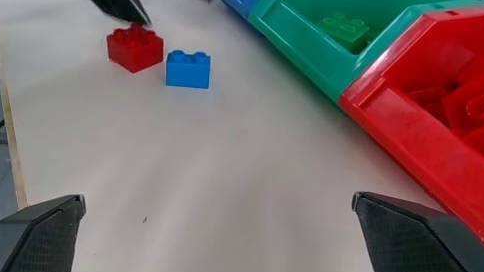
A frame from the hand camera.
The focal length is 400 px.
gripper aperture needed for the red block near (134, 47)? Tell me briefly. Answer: The red block near (134, 47) has a width of 4.5cm.
